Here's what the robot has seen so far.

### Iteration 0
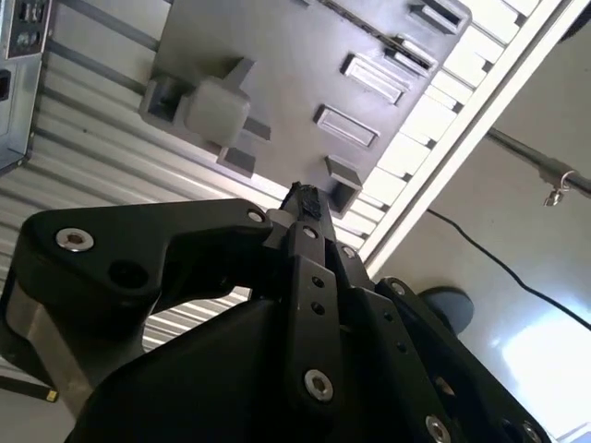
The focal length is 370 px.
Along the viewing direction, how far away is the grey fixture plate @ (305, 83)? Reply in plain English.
The z-distance from the camera to the grey fixture plate @ (305, 83) is 313 mm.


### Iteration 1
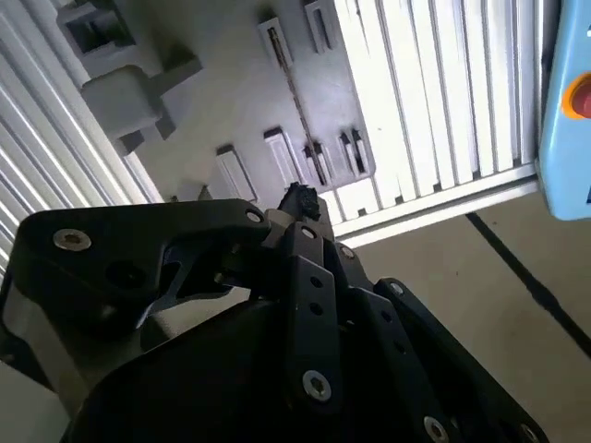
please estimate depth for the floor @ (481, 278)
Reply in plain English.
The distance between the lens and the floor @ (481, 278) is 1484 mm.

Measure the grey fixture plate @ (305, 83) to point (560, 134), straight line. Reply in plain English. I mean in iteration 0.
The straight-line distance between the grey fixture plate @ (305, 83) and point (560, 134) is 1230 mm.

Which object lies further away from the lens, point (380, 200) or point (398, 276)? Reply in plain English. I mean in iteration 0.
Between point (380, 200) and point (398, 276), the object deeper in the scene is point (398, 276).


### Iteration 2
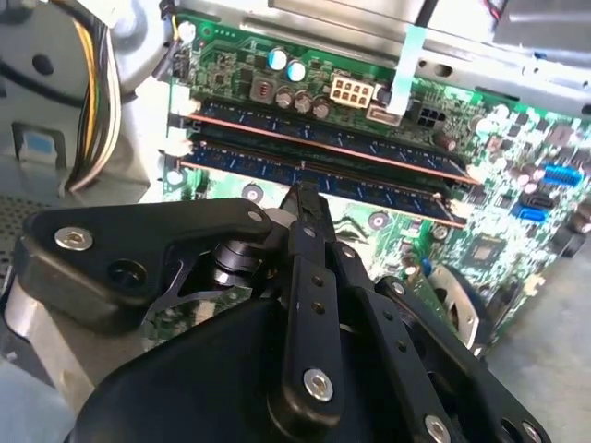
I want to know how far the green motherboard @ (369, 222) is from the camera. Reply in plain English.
Relative to the camera, the green motherboard @ (369, 222) sits at a depth of 215 mm.

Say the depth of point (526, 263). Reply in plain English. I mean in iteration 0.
Point (526, 263) sits 1452 mm from the camera.

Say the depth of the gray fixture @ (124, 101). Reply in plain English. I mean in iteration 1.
By my estimate, the gray fixture @ (124, 101) is 180 mm from the camera.

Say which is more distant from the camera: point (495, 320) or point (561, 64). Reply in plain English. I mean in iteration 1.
Ranking point (495, 320) and point (561, 64) by depth, the farther comes out as point (495, 320).

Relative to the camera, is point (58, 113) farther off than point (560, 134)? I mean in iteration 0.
no

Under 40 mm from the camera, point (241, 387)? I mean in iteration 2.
no

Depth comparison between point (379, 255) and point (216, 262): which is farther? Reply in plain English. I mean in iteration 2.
Checking point (379, 255) against point (216, 262), the farther from the camera turns out to be point (379, 255).

